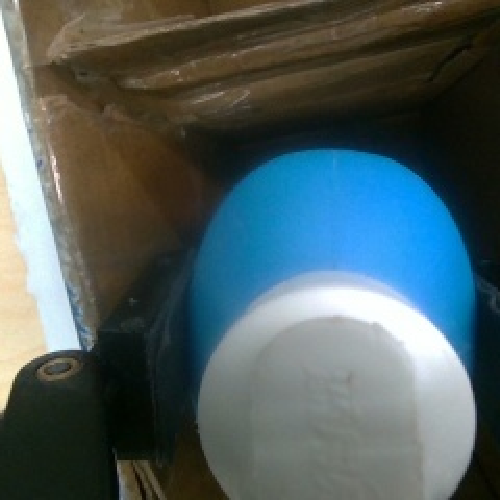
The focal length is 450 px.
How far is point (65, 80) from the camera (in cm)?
8.7
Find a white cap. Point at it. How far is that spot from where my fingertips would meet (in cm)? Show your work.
Where the fingertips would meet: pixel (314, 280), depth ~ 11.4 cm
White cap: pixel (338, 401), depth ~ 6.2 cm
Forward = object depth - fingertip depth = 6.2 - 11.4 = -5.2 cm
Right of the fingertips ~ -0.1 cm
Down from the fingertips ~ 1.3 cm
Distance = sqrt(forward**2 + right**2 + down**2) = sqrt((-5.2)**2 + (-0.1)**2 + 1.3**2) = 5.4 cm
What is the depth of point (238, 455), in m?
0.064
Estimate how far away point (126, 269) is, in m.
0.081
